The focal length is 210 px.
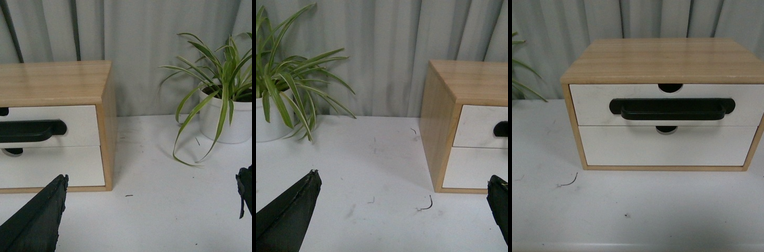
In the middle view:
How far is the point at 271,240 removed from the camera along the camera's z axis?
6.5 centimetres

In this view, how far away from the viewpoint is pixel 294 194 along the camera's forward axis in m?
0.080

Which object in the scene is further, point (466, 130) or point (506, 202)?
point (466, 130)

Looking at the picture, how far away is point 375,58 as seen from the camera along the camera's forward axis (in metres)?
0.605

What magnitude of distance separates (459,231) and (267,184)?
1.268 ft

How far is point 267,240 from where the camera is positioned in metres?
0.063

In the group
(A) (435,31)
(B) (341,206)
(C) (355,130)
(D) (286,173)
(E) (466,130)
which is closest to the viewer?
(E) (466,130)

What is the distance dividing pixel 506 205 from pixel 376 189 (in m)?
0.368

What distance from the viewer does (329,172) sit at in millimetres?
475

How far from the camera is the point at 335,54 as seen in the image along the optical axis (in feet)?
1.985

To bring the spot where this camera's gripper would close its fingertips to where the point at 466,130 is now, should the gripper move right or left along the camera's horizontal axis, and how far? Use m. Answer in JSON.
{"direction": "right", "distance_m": 0.132}

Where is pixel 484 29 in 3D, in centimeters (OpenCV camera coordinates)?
(27.2, -25.7, 55.4)

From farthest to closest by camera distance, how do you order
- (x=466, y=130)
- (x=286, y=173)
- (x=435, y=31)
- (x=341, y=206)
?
(x=435, y=31)
(x=286, y=173)
(x=341, y=206)
(x=466, y=130)

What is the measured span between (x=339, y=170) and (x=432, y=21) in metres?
0.438

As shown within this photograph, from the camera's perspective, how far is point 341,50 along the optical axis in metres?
0.597

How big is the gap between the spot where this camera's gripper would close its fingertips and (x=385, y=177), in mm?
376

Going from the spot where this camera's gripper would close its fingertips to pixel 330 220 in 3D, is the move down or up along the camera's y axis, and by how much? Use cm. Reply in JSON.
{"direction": "down", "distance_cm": 14.5}

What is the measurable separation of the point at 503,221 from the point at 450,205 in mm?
347

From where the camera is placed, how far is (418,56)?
0.585 m

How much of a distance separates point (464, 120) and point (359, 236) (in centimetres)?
25.9

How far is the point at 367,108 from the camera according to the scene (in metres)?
0.701

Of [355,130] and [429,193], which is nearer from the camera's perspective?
[429,193]

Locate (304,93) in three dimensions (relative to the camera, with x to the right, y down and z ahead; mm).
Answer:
(-221, -94, 600)

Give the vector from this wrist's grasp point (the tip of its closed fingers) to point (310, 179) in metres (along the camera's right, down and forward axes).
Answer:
(-0.040, 0.000, -0.011)

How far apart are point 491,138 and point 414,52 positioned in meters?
0.339

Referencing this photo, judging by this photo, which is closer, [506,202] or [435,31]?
[506,202]

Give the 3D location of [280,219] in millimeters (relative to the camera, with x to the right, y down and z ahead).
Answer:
(-34, 31, 69)
